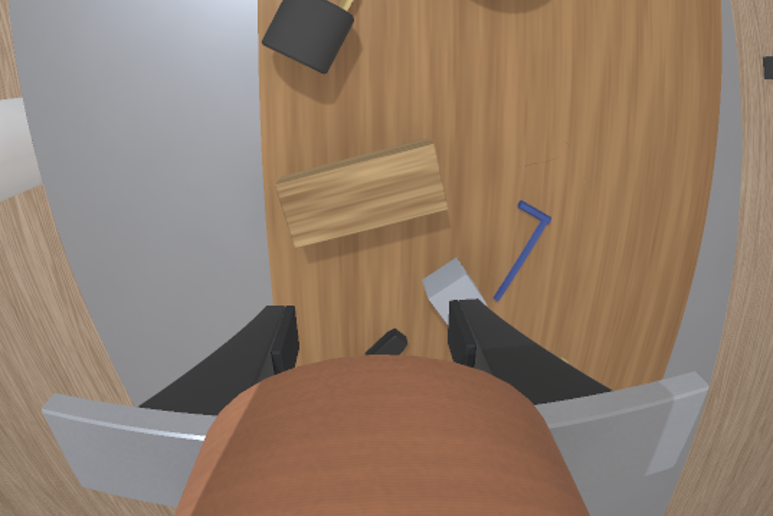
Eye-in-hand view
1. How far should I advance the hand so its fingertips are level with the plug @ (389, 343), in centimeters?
Around 16.6 centimeters.
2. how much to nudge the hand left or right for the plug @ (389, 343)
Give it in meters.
Right 0.015 meters.
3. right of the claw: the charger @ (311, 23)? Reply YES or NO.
NO.
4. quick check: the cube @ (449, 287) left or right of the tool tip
Right.
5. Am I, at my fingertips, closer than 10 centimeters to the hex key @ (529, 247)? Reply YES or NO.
NO.
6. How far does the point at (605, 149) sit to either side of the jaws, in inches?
Right 6.6 inches.
